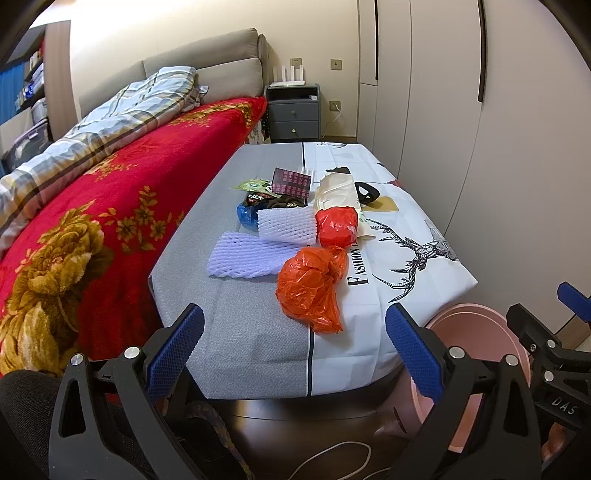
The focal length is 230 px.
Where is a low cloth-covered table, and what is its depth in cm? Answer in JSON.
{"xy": [259, 343], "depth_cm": 24.2}
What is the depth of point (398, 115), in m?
0.822
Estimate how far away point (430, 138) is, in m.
0.606
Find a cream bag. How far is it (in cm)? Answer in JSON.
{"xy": [338, 190], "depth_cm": 42.1}
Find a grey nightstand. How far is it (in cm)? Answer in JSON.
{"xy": [294, 111], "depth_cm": 124.0}
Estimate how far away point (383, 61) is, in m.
0.827
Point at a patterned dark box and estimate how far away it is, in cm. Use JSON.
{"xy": [292, 182], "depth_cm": 45.1}
